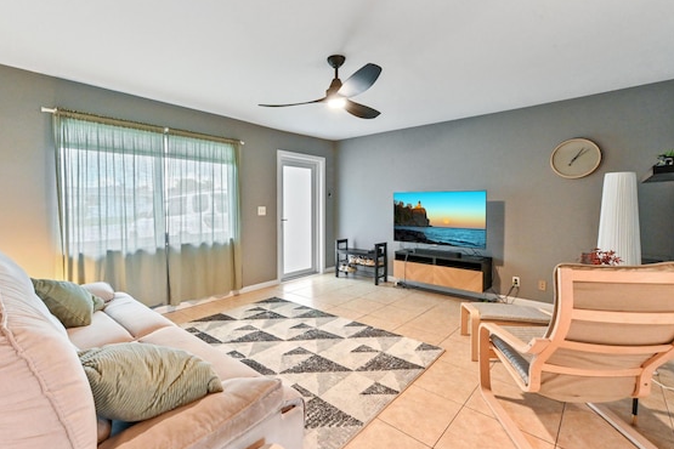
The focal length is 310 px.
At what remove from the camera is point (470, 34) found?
6.98 ft

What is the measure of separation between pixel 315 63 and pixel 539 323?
2.56m

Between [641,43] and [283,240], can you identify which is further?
[283,240]

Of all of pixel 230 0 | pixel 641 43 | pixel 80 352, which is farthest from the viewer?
pixel 641 43

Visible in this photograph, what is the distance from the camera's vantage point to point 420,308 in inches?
148

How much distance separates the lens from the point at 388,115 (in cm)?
405

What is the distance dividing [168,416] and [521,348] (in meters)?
1.53

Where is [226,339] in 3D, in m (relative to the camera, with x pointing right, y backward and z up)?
(-1.03, -2.89, -1.05)

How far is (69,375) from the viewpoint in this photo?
2.56 feet

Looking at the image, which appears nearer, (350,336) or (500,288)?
(350,336)

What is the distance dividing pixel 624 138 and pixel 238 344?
4266 mm

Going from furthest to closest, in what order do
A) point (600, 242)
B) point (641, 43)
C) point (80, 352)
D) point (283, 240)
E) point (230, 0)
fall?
point (283, 240) → point (600, 242) → point (641, 43) → point (230, 0) → point (80, 352)

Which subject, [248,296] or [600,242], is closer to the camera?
[600,242]

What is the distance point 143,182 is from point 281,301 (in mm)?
2100

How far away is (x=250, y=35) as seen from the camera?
2096 millimetres

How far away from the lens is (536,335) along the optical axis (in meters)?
2.07

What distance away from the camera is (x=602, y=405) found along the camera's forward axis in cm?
202

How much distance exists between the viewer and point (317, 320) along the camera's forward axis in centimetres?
335

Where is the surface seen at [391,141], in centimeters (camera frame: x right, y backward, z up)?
(85, -490, 132)

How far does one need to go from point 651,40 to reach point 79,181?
189 inches

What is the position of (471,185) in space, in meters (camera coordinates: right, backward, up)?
(1.78, -4.17, 0.53)

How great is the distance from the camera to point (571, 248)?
3541mm

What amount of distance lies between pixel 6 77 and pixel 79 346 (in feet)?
8.15
